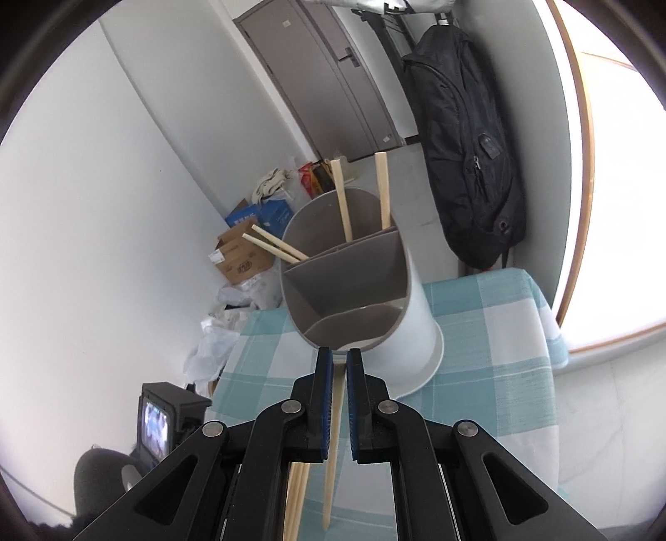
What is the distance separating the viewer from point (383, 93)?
173.8 cm

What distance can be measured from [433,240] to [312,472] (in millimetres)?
996

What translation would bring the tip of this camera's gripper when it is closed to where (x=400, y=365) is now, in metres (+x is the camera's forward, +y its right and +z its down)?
(0.074, 0.049, 0.027)

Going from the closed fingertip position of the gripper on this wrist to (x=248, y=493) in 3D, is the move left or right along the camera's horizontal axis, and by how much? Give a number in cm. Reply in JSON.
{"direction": "left", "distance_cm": 2.1}

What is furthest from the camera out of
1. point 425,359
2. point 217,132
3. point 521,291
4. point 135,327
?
point 217,132

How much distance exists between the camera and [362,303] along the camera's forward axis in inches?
9.47

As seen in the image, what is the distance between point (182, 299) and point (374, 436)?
121.4cm

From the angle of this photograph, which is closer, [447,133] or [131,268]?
[447,133]

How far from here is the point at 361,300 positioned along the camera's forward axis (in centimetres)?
23.8

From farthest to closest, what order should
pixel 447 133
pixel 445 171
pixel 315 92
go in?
pixel 315 92 → pixel 445 171 → pixel 447 133

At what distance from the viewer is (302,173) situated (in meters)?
1.85

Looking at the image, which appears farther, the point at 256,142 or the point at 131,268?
the point at 256,142

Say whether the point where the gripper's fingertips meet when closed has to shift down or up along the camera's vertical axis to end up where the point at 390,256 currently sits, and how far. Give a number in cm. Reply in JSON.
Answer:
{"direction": "up", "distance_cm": 6.2}

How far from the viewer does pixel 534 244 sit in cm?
35.8

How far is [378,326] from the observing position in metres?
0.20

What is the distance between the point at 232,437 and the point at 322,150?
2682mm

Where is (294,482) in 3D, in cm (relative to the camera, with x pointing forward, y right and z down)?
(20.7, -4.7, 20.0)

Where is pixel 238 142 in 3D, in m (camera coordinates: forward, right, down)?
(1.482, -0.713, -1.023)

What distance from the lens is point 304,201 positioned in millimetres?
1605

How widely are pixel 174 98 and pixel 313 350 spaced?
1.68 metres

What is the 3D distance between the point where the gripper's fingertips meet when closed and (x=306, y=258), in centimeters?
12.0

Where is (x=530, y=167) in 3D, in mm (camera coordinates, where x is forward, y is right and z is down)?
(277, 286, -183)

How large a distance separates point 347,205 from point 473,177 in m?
0.25

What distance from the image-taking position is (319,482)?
202 millimetres

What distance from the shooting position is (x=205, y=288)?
115.1cm

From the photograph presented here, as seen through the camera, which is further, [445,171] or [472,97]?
[445,171]

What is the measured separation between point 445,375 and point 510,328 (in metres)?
0.09
